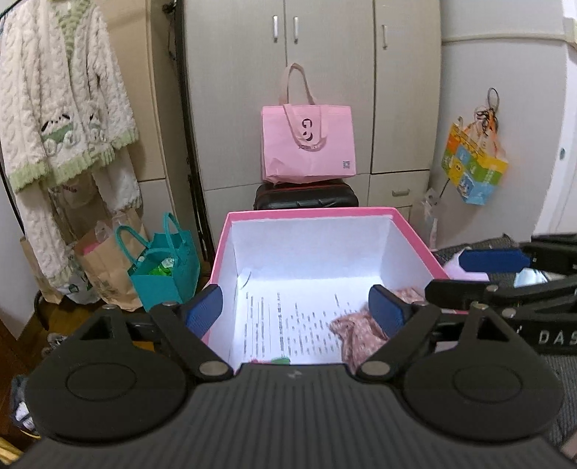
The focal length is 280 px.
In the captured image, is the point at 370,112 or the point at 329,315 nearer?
the point at 329,315

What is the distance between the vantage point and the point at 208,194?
1.05 m

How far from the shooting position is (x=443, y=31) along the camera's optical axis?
849 mm

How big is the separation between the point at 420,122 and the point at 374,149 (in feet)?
0.85

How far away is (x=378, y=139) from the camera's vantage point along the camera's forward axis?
106.0 cm

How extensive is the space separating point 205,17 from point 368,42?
1.995 ft

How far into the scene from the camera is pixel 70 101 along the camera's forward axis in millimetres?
551

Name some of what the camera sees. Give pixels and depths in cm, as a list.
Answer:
- pink floral cloth [358,330]: 25.0 cm
- pink tote bag [308,144]: 89.5 cm
- open pink box [388,248]: 34.3 cm
- printed paper [289,321]: 31.6 cm

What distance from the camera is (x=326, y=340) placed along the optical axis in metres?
0.29

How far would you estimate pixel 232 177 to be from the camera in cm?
103.3

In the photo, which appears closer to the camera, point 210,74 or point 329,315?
point 329,315

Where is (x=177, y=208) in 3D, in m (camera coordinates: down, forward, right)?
(-0.116, 1.198, -0.510)

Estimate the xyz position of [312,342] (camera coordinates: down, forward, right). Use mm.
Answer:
(121, 291, 26)

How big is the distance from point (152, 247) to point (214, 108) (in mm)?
588

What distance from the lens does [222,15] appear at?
704 mm

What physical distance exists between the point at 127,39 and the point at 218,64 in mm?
429

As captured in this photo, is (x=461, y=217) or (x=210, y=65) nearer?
(x=210, y=65)

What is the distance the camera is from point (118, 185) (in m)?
0.96
